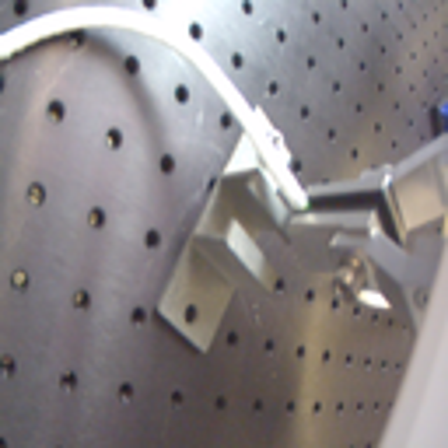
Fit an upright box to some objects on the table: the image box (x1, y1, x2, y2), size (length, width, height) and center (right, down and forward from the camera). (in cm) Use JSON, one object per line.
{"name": "metal bracket", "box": [158, 136, 290, 354], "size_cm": [7.4, 3.1, 3.0], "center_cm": [0.6, 0.7, 16.2]}

